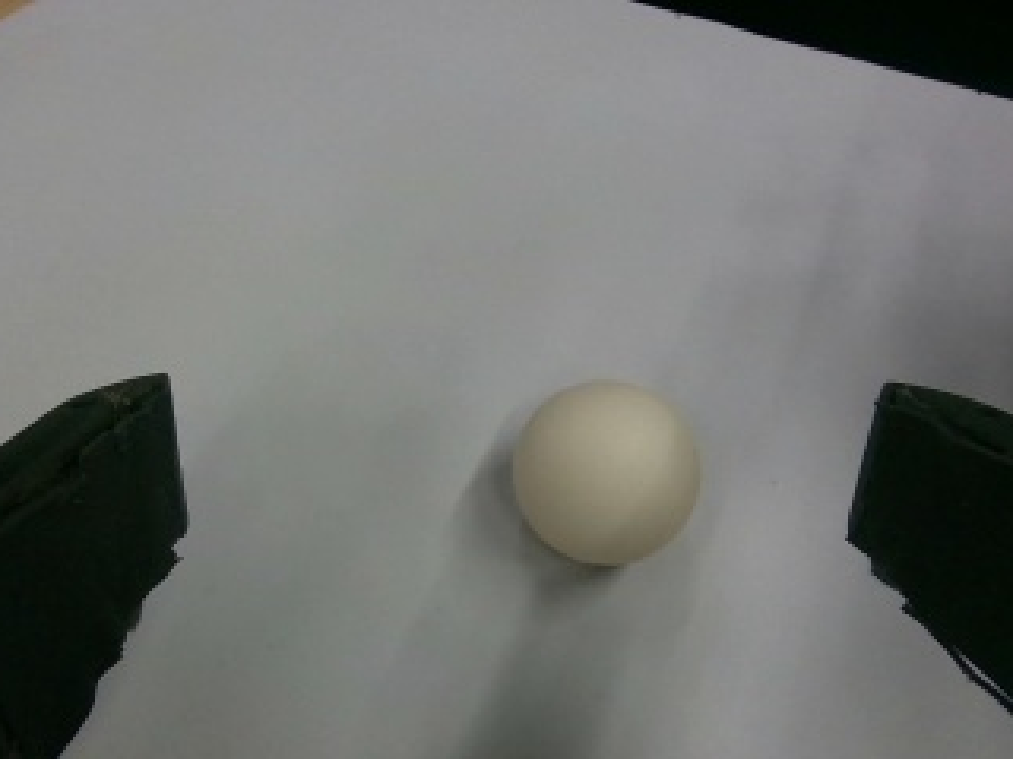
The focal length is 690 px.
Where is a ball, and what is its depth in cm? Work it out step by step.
Position in the image: (606, 472)
Edges: (604, 381), (604, 567)
Size in pixels = 567 − 381 = 186 px
Real size ≈ 3.9 cm
Depth = focal length × real size / size in pixels = 690 × 3.9 / 186 = 14.5 cm
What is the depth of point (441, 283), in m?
0.209
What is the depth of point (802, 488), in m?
0.173
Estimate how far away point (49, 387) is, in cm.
18.3
